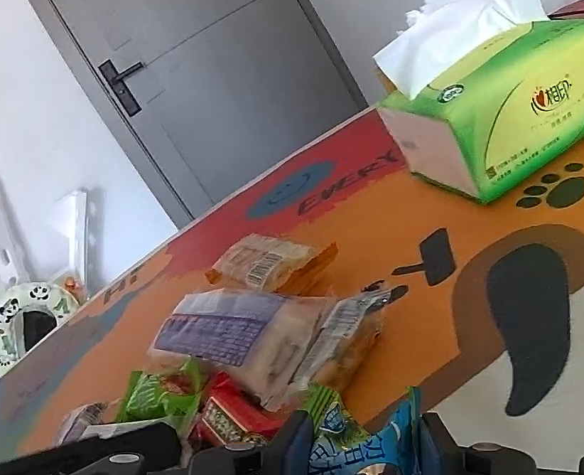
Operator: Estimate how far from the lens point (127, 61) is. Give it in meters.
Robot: 1.81
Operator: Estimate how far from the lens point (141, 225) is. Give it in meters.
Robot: 1.96
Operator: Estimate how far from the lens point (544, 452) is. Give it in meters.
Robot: 0.13
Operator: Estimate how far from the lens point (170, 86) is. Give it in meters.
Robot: 1.87
